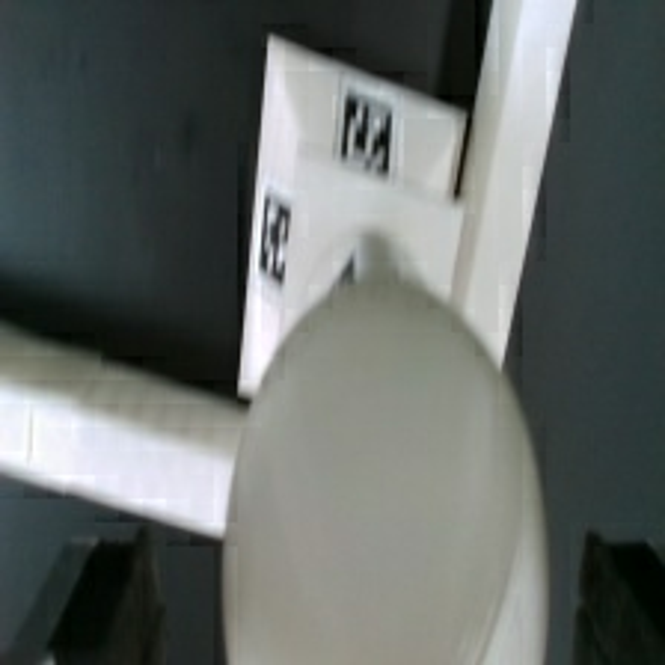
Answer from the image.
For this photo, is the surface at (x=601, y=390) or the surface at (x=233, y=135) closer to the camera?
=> the surface at (x=233, y=135)
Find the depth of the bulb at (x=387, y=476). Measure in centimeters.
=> about 8.0 cm
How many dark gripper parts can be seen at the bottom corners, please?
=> Two
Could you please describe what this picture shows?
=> A blurry, rounded whitish object fills the lower middle of the view, in front of white panels and beams with black-and-white square markers, against a dark grey background, with dark gripper parts at the bottom corners.
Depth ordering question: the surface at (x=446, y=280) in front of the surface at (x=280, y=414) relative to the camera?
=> no
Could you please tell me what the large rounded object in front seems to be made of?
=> Possibly frosted glass or plastic
